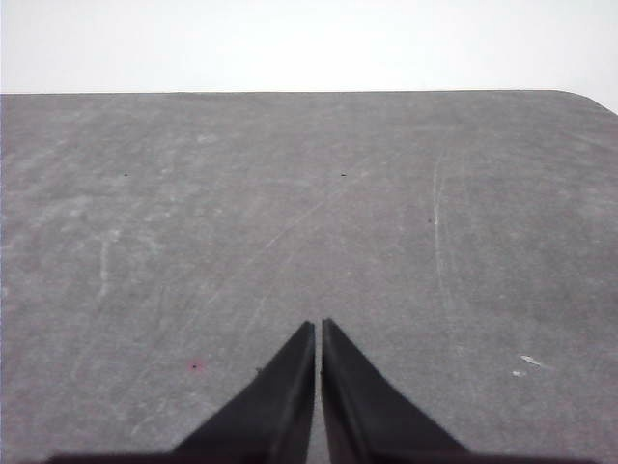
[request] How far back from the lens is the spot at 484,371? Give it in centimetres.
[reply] 25.0 centimetres
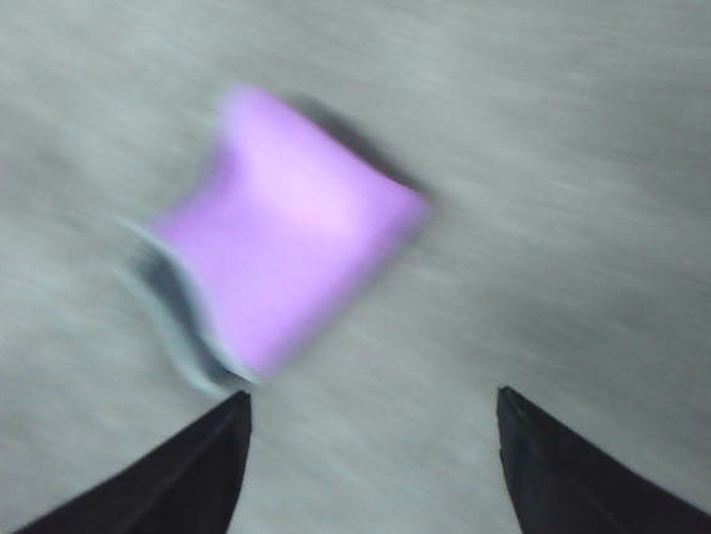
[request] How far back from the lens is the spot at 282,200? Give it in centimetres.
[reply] 26.3 centimetres
